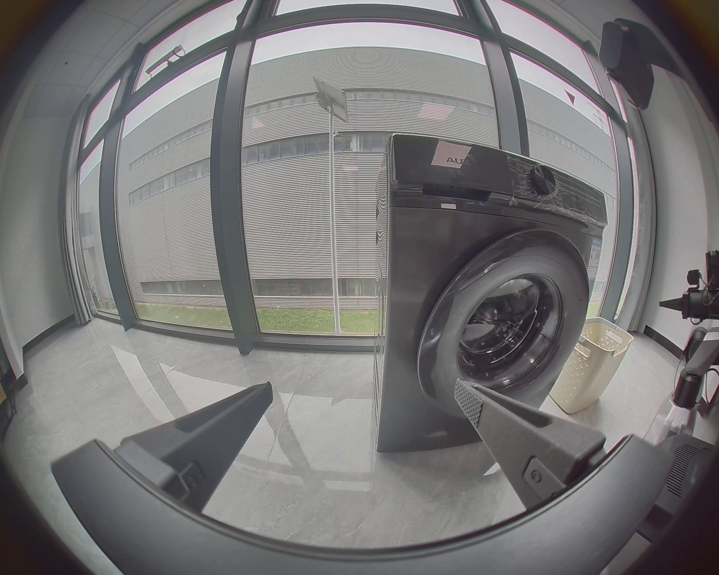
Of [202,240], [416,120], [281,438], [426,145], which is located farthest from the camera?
[202,240]

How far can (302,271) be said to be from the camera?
1.00 m

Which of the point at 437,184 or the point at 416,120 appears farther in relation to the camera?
the point at 416,120

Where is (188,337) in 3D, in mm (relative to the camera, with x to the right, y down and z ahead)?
(-1234, 365, 1110)

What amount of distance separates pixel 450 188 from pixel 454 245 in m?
0.09

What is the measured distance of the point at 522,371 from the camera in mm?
395

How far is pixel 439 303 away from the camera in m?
0.32

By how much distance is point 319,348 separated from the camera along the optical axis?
42.01 inches

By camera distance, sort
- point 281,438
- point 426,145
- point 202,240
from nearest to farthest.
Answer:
point 426,145
point 281,438
point 202,240

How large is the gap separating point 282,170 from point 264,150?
0.544ft

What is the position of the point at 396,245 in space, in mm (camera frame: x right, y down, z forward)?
(61, -68, 306)

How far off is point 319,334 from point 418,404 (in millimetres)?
783

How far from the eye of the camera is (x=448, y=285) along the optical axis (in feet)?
1.07

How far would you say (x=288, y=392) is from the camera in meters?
0.78

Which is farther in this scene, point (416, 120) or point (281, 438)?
point (416, 120)

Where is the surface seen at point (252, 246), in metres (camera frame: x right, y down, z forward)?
(-0.583, -0.222, 0.974)

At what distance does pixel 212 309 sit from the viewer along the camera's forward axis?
3.592ft

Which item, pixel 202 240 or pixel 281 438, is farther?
pixel 202 240

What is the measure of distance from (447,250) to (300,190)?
836 mm

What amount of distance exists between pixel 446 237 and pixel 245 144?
1.13 metres

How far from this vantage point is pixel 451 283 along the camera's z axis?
0.32 metres

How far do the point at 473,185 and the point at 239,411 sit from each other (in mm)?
371

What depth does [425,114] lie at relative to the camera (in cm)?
73.8
